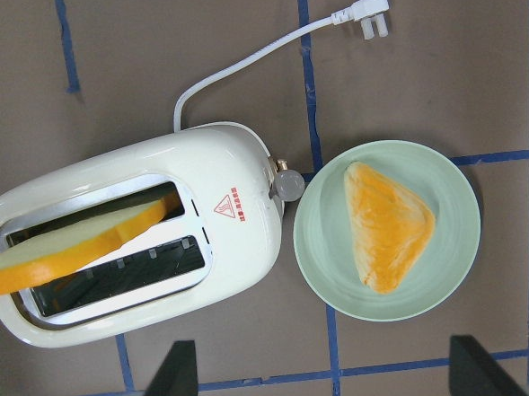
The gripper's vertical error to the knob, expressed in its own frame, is 2 inches up.
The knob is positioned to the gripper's left.
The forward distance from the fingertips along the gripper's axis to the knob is 6 inches.
